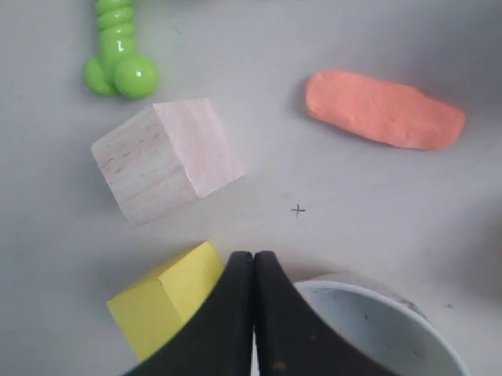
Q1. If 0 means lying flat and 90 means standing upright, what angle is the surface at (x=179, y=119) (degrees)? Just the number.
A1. 89

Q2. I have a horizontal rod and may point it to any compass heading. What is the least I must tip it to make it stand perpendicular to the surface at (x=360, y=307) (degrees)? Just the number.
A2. 85

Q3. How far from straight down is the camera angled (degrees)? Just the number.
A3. 31

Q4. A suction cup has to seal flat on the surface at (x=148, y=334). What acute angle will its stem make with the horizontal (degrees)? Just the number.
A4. 89

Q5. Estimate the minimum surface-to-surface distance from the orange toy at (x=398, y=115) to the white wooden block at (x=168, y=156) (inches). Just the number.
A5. 2.4

